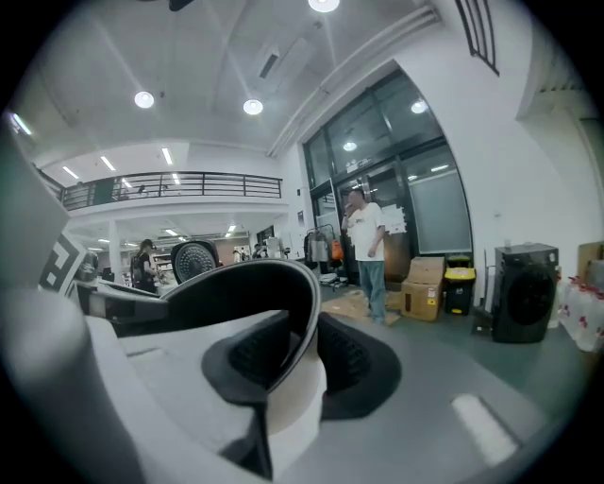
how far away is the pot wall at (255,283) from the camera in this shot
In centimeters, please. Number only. 17
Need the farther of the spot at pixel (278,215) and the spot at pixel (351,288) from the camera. spot at pixel (278,215)
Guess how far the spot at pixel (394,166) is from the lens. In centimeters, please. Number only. 216
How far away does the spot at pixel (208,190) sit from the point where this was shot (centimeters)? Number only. 345
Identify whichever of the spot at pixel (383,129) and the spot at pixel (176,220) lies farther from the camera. spot at pixel (176,220)
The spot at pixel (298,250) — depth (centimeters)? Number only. 449
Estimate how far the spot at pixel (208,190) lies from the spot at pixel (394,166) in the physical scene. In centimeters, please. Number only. 455
